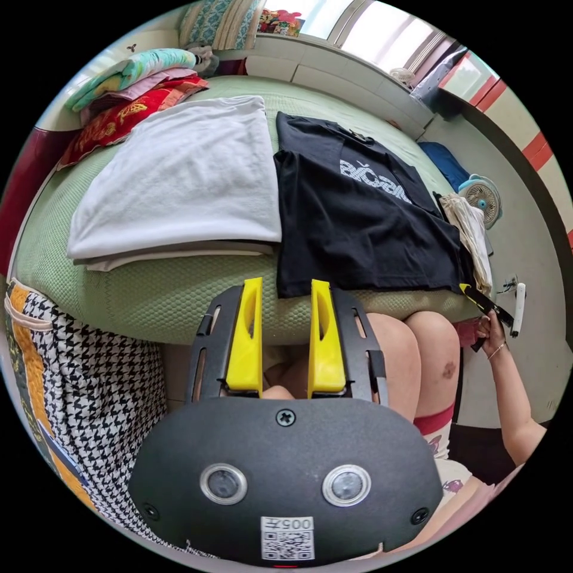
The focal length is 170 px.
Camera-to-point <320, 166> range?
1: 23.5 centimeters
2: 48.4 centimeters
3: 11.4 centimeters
1

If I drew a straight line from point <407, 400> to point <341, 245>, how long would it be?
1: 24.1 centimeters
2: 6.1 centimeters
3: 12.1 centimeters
1

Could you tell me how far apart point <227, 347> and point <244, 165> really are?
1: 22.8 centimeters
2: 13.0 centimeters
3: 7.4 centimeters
1

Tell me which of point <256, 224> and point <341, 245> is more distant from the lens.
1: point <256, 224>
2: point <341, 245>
2

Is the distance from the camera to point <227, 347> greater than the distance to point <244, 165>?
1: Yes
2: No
2

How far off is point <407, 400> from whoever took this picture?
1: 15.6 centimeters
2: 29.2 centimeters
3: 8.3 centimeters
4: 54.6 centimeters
1

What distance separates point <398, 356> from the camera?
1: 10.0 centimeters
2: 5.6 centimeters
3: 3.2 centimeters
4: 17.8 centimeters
4

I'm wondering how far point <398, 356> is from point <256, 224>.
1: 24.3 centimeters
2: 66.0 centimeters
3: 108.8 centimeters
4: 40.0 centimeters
1

